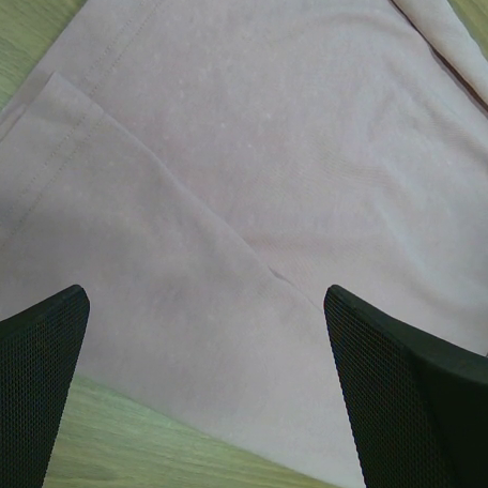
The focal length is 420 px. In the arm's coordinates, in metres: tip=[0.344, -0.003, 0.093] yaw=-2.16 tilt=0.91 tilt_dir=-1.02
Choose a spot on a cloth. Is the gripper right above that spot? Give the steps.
Cloth: pixel (224, 150)
Going straight down, the gripper lands at: (137, 268)
Error right in the picture ≈ 0.049 m
Error up in the picture ≈ 0.063 m
Picture right, in the arm's axes = (cos(yaw), sin(yaw)) = (cos(-2.16), sin(-2.16)) = (-0.556, -0.831)
Picture up, in the arm's axes = (-sin(yaw), cos(yaw)) = (0.831, -0.556)
Move = error right * picture right + error up * picture up = 0.049 * (-0.556, -0.831) + 0.063 * (0.831, -0.556) = (0.025, -0.076) m
New position = tip + move = (0.344, -0.003) + (0.025, -0.076) = (0.369, -0.079) m
Distance to move = sqrt(0.025^2 + (-0.076)^2) = 0.080 m
Lined up (within 0.02 m)? 0.080 >= 0.02, so no
